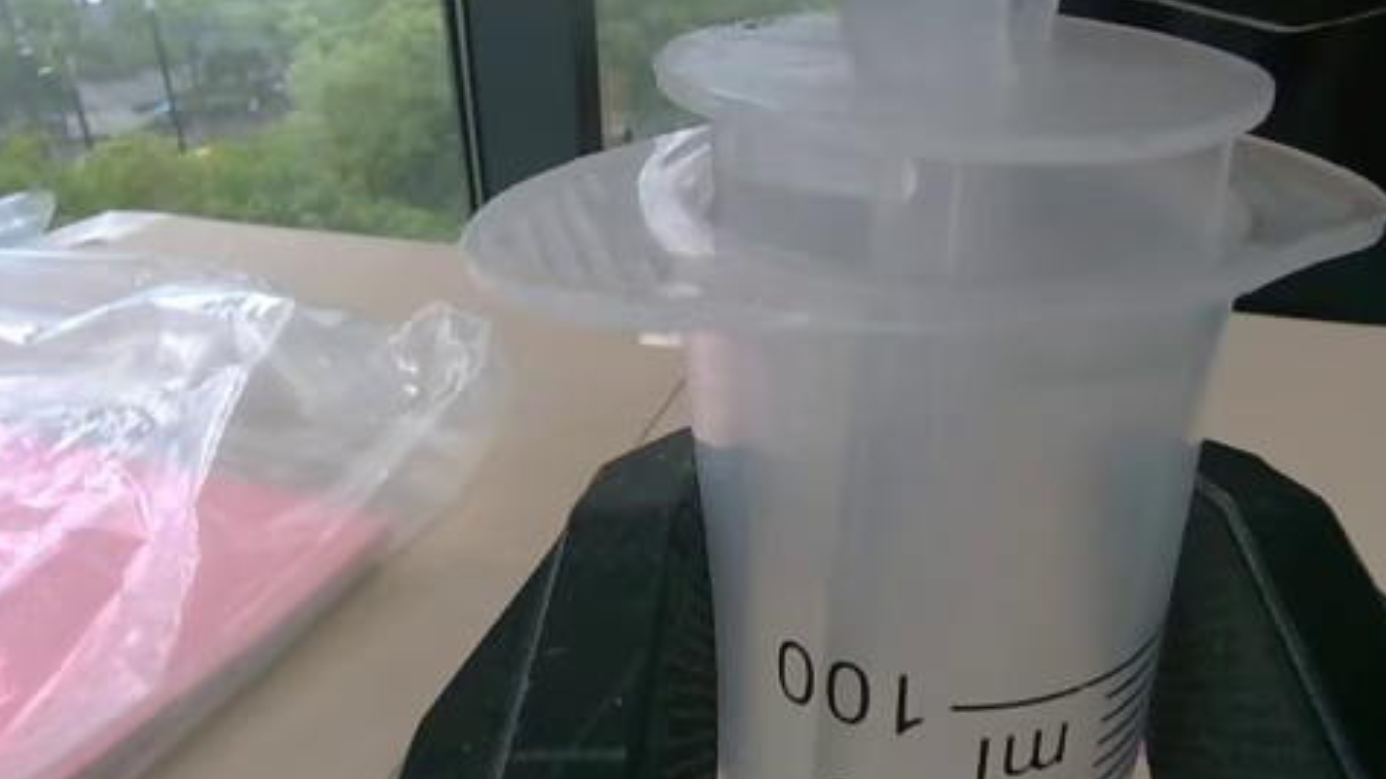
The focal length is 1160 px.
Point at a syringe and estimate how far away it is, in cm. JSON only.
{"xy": [943, 655], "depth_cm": 7.4}
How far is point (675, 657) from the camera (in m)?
0.072
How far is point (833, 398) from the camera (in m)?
0.071
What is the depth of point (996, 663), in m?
0.074
